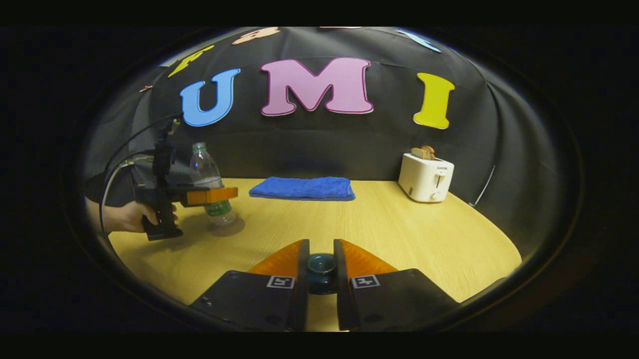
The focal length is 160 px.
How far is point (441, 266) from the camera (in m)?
0.203
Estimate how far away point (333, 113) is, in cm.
52.2
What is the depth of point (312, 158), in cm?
62.5
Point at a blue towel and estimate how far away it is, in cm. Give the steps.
Position in the image: (327, 188)
Edge pixels: (252, 188), (351, 189)
Apparent size = √((351 - 252)² + (189 - 188)²) = 99 px
Physical size ≈ 36.5 cm
Distance from the camera = focal length · physical size / apparent size = 160 · 36.5 / 99 = 59.0 cm
